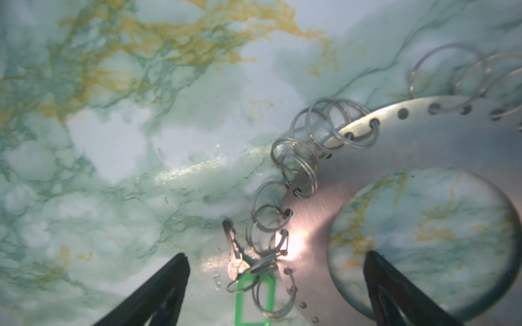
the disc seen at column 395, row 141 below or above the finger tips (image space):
above
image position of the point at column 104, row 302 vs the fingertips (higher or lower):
lower
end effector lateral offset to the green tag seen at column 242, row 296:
2 cm left
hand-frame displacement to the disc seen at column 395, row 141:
6 cm right / 6 cm up / 1 cm forward
